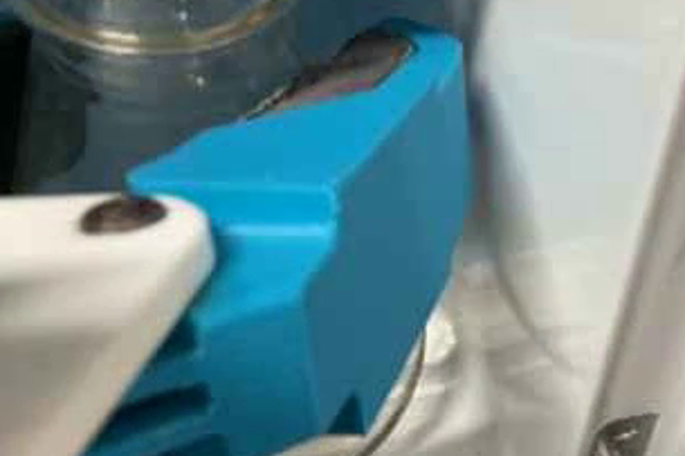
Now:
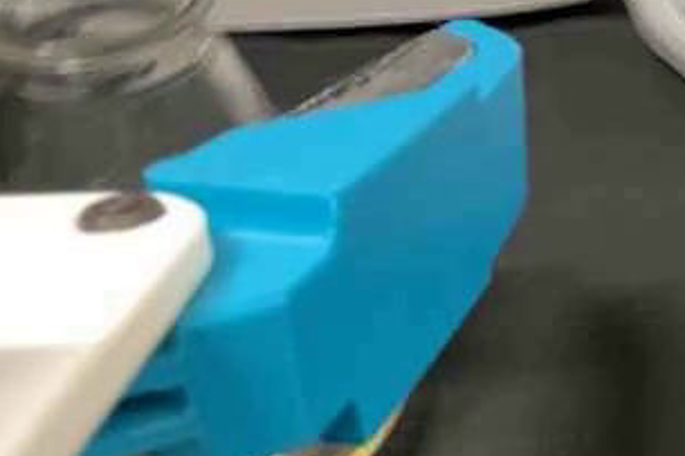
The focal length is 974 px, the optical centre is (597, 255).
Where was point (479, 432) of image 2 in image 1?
out of view
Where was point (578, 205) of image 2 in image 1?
out of view
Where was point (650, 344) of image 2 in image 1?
out of view
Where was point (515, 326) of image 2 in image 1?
out of view
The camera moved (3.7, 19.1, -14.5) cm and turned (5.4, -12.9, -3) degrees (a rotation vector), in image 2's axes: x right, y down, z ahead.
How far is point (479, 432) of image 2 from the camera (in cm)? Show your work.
Match in image 1: out of view, so can't triangulate
Estimated depth ≈ 22.7 cm
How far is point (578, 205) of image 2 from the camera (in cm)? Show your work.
Match in image 1: out of view, so can't triangulate
Estimated depth ≈ 28.6 cm
